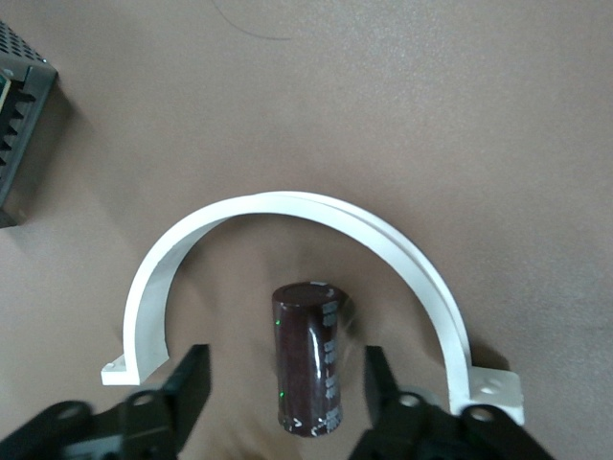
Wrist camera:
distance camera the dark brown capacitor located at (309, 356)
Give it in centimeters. 14.6 centimeters
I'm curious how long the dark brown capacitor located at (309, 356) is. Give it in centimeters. 6.4 centimeters
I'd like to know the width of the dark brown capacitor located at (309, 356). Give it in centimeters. 2.5 centimeters
